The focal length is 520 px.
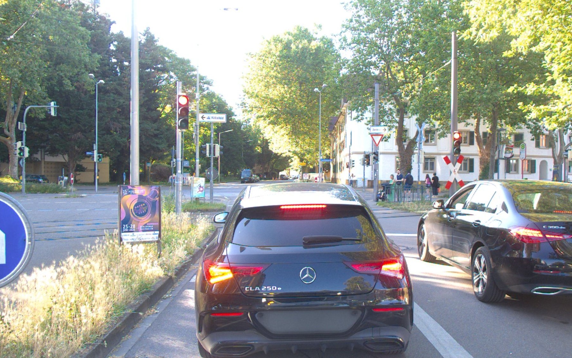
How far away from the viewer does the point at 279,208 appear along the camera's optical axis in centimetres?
410

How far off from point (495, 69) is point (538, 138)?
97.7ft

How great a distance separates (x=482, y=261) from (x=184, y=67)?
208 ft

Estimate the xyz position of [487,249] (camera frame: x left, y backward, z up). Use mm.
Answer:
(-2437, -6167, -813)

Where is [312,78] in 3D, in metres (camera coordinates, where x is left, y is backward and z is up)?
(-3.13, -61.12, 11.37)

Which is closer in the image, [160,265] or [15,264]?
[15,264]

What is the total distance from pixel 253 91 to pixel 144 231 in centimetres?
6086

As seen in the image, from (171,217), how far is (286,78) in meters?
52.3

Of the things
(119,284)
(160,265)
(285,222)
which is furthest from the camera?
(160,265)

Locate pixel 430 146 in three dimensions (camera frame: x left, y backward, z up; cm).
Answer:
(-1637, -5788, 346)

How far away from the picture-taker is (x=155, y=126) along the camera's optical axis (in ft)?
193

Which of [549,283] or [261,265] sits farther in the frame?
[549,283]

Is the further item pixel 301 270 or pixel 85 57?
pixel 85 57

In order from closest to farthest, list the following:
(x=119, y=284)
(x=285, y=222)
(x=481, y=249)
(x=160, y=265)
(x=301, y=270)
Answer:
(x=301, y=270)
(x=285, y=222)
(x=119, y=284)
(x=481, y=249)
(x=160, y=265)

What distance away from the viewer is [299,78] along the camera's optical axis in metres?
63.7

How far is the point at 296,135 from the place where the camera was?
62627 mm

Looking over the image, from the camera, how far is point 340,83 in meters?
44.6

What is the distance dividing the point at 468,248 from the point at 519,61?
96.8ft

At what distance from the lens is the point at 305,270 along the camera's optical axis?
353cm

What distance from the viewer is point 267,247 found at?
3.74 metres

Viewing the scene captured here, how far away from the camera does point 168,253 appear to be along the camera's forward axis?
7.84 meters

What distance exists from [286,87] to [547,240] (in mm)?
57720

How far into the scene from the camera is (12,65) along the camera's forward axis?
36.1 meters
